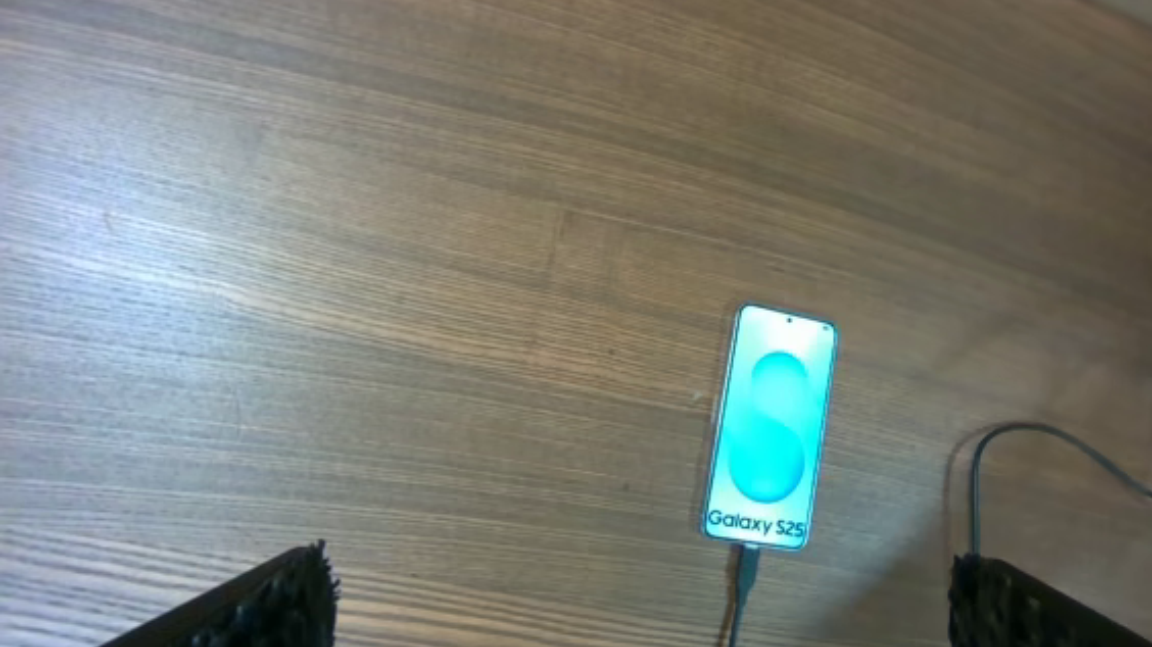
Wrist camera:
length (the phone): 14.7 cm
